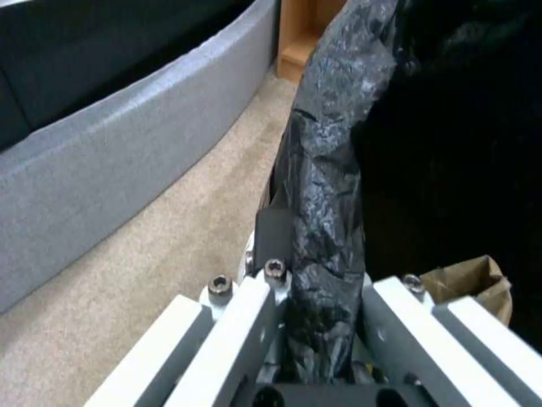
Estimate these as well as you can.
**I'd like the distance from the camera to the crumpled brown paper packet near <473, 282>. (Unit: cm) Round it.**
20

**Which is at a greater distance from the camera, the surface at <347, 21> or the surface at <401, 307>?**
surface at <347, 21>

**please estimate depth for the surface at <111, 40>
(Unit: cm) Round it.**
46

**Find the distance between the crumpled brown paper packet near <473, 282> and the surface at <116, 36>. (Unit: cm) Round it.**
55

